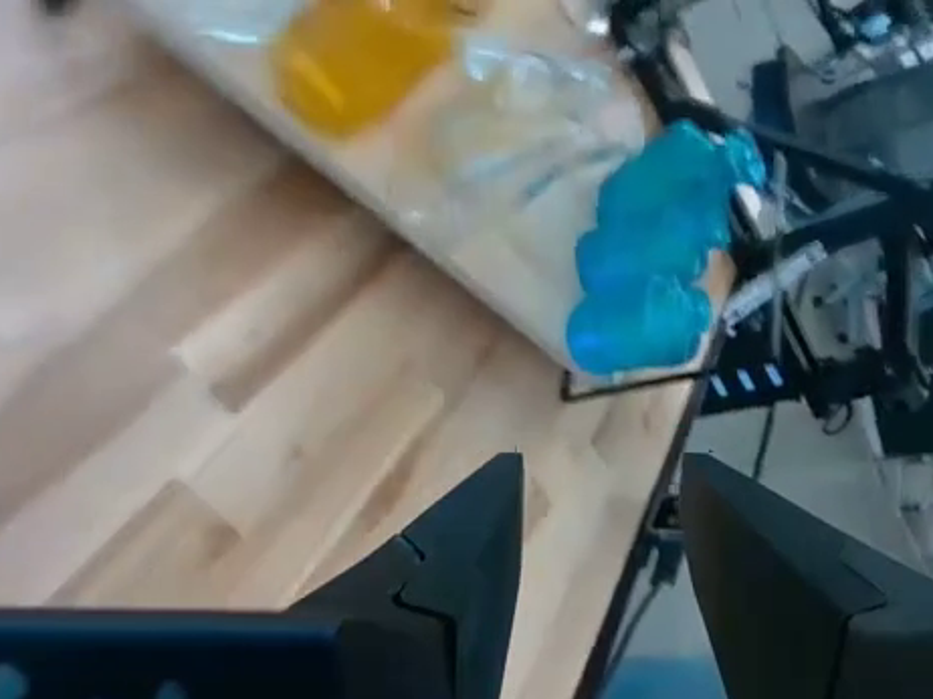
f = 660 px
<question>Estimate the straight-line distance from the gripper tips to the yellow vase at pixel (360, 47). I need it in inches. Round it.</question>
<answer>11 inches</answer>
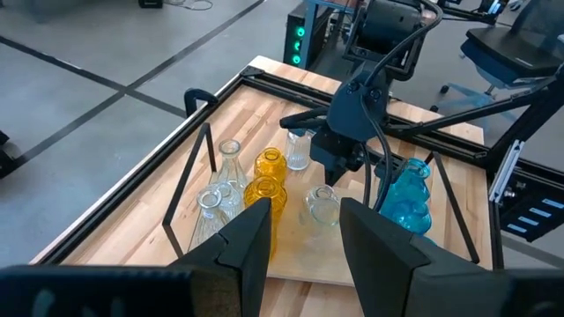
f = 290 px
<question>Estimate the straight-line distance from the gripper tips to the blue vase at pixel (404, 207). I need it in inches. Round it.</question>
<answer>17 inches</answer>
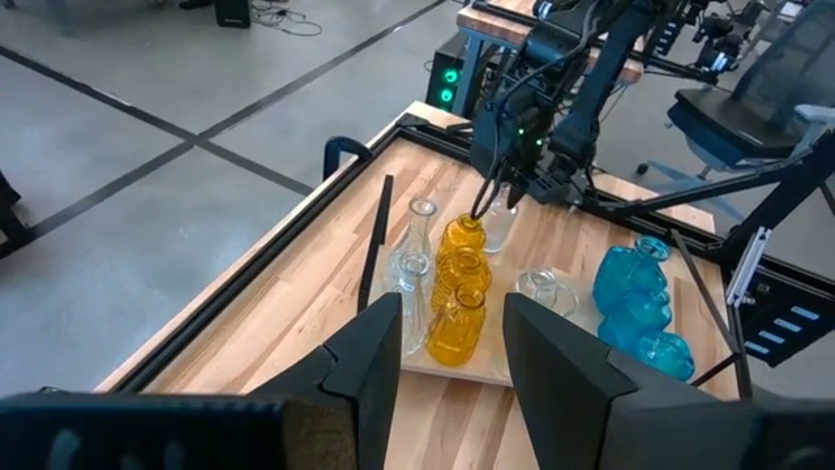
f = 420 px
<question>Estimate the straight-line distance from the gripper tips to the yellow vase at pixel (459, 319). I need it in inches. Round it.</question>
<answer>15 inches</answer>
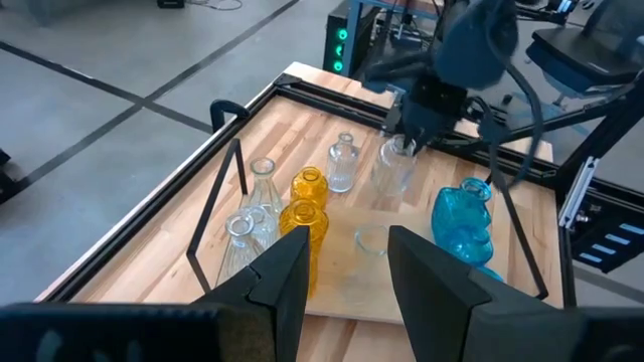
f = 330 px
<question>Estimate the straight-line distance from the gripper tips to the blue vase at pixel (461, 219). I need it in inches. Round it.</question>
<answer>17 inches</answer>
